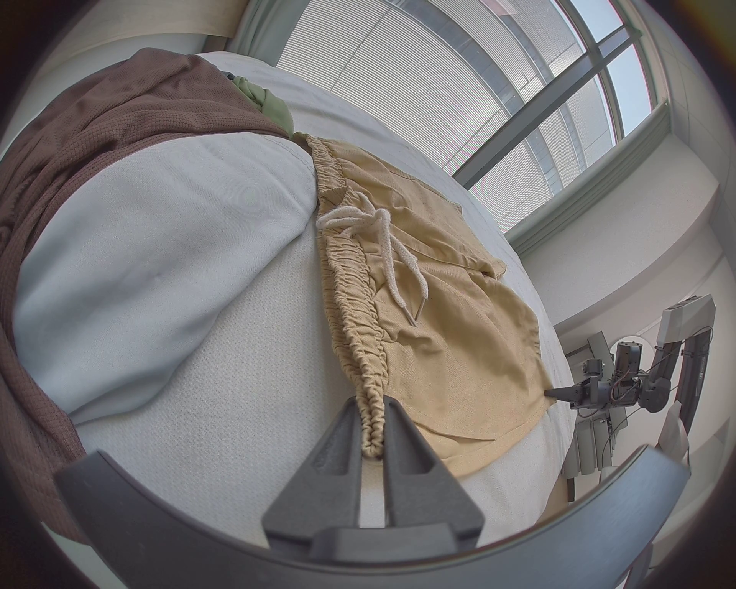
### How far is the spot at (462, 456) from where the picture was taken? Reply in plain English.
Close to 0.116 meters.

### Give me the direct distance from the spot at (337, 166) to the spot at (542, 220). Reply in plain English.
Around 1.968 meters, point to point.

### How far away from the viewer does the spot at (542, 220) sit? Reply in plain English.
Around 1.287 meters.

### Give an estimate of the distance between the spot at (493, 417) and the spot at (488, 432). Reply in plain English.
Straight line: 0.019 meters.

### quick q: the spot at (446, 249) farther from cam than the spot at (488, 432)? True or false?
True

### Let me know the depth of the spot at (337, 166). Reply in plain English.
About 0.178 meters from the camera.

### Depth estimate for the spot at (493, 417), please. Reply in plain English.
Around 0.160 meters.

